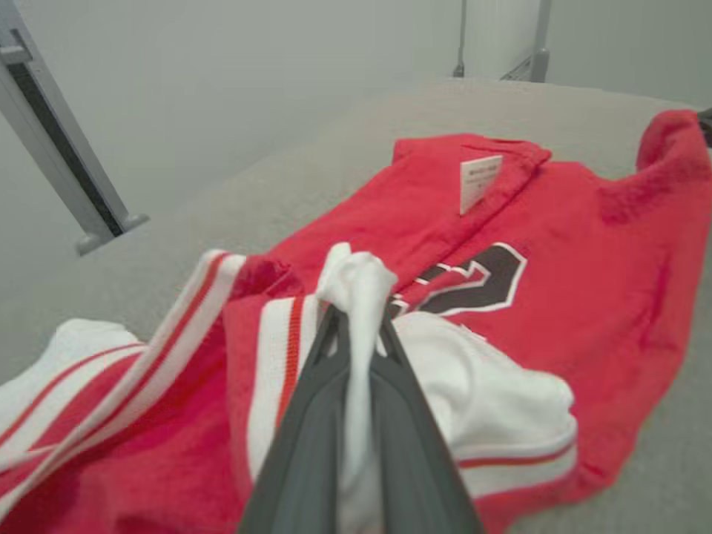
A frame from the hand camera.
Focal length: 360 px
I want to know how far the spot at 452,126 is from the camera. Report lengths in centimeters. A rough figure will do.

Looks like 39 cm.

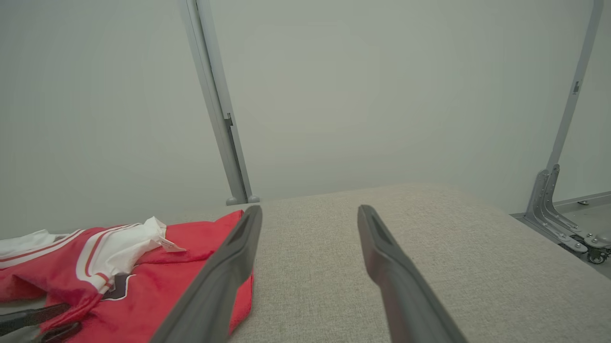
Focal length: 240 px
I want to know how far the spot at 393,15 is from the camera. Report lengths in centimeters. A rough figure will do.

Looks like 57 cm.

